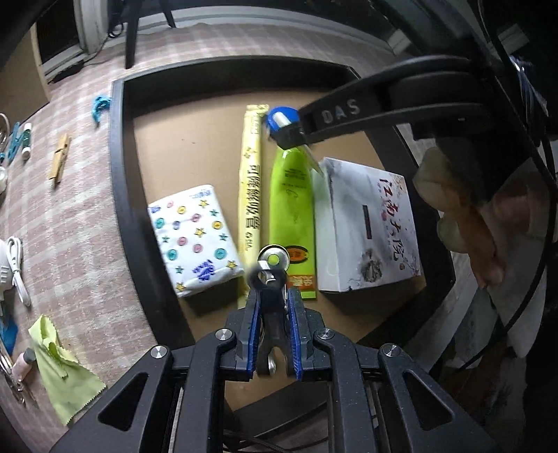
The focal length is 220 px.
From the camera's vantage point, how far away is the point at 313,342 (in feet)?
0.243

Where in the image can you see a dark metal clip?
(269, 279)

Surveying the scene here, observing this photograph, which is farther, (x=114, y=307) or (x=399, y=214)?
(x=399, y=214)

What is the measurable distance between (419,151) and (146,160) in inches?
17.01

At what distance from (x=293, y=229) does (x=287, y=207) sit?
0.069ft

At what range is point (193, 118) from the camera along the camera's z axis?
0.193 metres

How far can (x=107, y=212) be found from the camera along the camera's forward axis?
6.06 inches

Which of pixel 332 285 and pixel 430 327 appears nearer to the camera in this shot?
pixel 332 285

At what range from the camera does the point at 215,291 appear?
0.171 m

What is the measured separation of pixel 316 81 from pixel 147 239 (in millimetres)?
280

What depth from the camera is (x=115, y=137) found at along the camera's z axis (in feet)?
0.419

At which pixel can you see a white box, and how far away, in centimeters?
(370, 223), 19.1 centimeters

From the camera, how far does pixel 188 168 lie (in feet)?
0.600

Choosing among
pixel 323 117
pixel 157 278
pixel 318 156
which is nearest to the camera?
pixel 323 117

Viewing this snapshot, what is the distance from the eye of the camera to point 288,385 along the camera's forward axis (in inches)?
6.82

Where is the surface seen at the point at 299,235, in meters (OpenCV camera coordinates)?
(0.022, 0.002, 0.197)

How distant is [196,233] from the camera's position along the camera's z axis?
0.148 meters

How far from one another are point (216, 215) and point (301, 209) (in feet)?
0.270

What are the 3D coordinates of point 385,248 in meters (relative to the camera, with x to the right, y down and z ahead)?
(0.108, 0.015, 0.193)

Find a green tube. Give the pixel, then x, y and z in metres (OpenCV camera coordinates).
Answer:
[291, 206], at (0.015, -0.025, 0.197)

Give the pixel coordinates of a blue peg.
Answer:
[99, 106]
